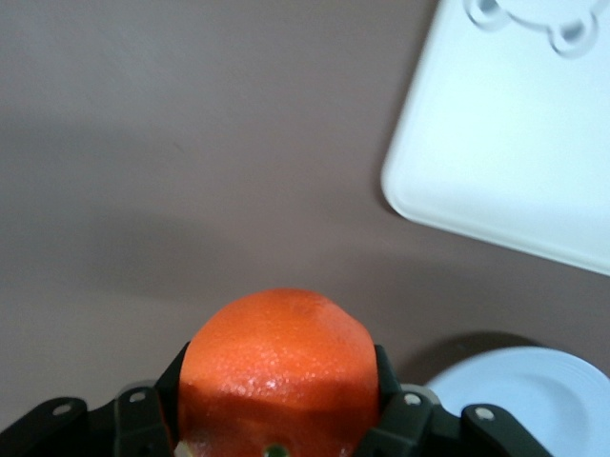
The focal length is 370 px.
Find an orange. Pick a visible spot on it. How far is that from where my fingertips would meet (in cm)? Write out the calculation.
Where the fingertips would meet: at (284, 372), depth ≈ 16.4 cm
Orange: at (276, 366), depth ≈ 11.5 cm
Forward = object depth − fingertip depth = 11.5 − 16.4 = -4.9 cm
Right of the fingertips ≈ 0.1 cm
Down from the fingertips ≈ -2.1 cm
Straight-line distance = √(forward² + right² + down²) = √((-4.9)² + 0.1² + (-2.1)²) = 5.3 cm
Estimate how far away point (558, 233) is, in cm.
31.9
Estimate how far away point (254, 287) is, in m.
0.33
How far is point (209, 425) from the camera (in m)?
0.12
